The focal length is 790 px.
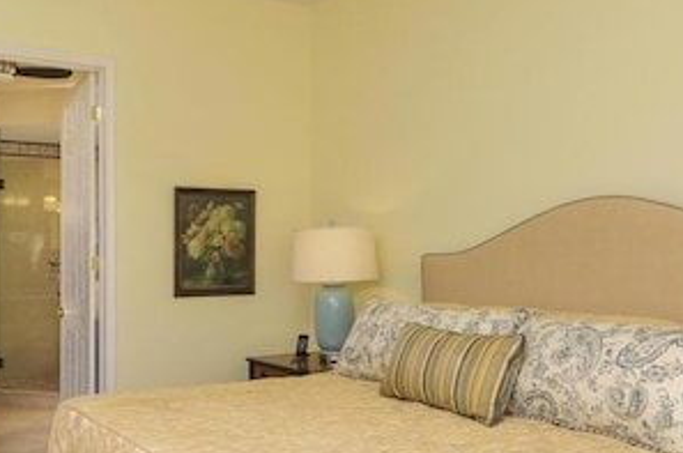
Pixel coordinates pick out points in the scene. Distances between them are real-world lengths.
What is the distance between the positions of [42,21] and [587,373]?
324cm

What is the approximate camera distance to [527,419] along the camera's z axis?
8.65 feet

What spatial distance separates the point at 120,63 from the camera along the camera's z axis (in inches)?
172

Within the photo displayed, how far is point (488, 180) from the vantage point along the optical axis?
3843 mm

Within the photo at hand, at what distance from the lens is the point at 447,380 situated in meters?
2.73

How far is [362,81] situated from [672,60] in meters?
1.87

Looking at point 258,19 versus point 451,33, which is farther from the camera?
point 258,19

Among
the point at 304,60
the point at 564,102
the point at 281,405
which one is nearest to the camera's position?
the point at 281,405

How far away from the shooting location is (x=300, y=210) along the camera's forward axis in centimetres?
505

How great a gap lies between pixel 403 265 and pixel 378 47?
4.05ft

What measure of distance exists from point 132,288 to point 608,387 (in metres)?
2.77

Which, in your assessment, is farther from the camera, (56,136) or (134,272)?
(56,136)

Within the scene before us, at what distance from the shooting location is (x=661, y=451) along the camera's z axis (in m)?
2.23

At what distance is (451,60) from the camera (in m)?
4.07

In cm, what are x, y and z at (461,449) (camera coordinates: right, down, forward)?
(33, 63, 224)

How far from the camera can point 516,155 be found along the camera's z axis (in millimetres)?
3722

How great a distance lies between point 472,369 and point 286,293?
244cm

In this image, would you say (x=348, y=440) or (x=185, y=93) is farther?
(x=185, y=93)

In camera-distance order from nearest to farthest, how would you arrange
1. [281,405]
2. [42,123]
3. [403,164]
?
[281,405] < [403,164] < [42,123]

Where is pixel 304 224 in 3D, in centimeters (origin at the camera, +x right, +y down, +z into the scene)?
(-25, -1, 506)

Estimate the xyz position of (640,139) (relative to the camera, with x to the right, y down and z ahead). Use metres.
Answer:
(1.12, -0.32, 3.24)

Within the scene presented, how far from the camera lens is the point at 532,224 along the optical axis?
3.52m

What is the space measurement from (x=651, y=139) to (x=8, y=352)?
574 centimetres
